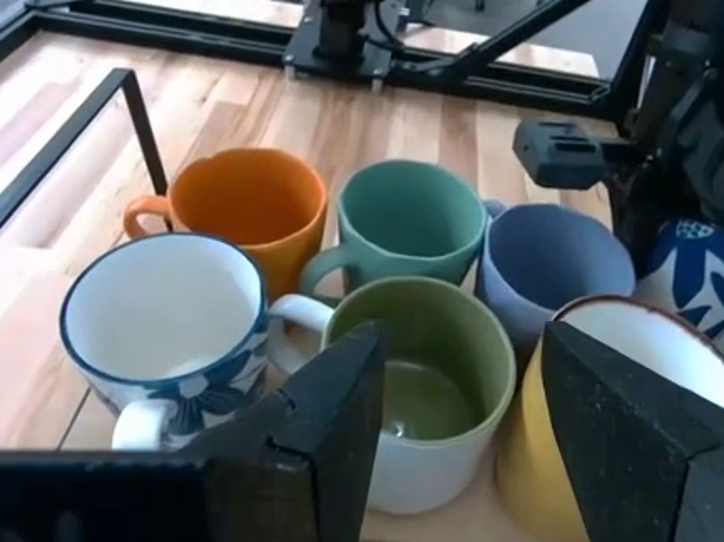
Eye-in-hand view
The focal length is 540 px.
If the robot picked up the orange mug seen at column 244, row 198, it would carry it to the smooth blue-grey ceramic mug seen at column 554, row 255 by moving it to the right in the frame.
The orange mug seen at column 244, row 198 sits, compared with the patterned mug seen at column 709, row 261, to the left in the photo.
